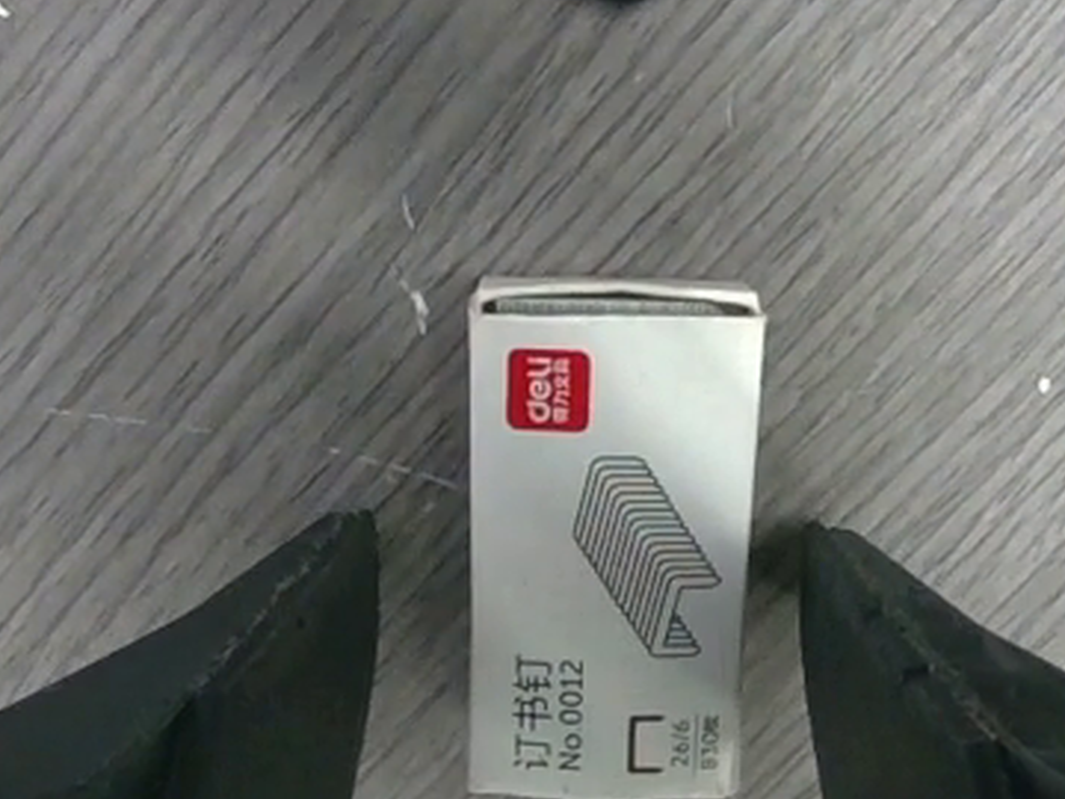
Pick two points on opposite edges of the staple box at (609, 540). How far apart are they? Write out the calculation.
Actual size ≈ 2.9 cm
Endpoints: (471, 540), (746, 540)
Size in pixels = 746 - 471 = 275 px
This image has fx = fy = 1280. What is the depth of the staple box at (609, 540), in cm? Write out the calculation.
Depth = focal length · actual size / size in pixels = 1280 · 2.9 / 275 = 13.5 cm
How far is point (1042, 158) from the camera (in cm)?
14.2
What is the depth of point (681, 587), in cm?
13.5
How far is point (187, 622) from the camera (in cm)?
11.1
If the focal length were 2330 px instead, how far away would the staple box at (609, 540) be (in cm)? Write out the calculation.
Depth = focal length · actual size / size in pixels = 2330 · 2.9 / 275 = 24.6 cm
